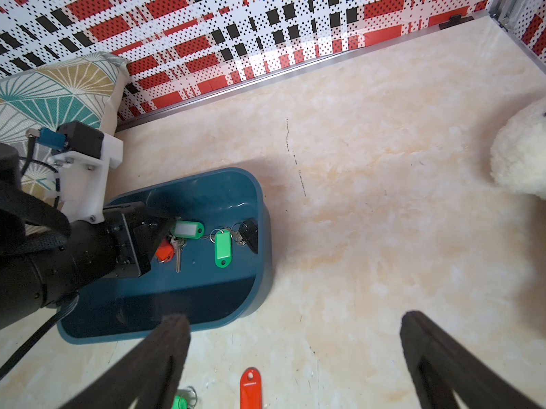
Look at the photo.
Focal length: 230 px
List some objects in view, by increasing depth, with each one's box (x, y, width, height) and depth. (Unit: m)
1. dark teal bin: [58, 168, 215, 176]; 0.286 m
2. black car key: [238, 218, 20, 36]; 0.308 m
3. green key tag: [214, 230, 18, 38]; 0.310 m

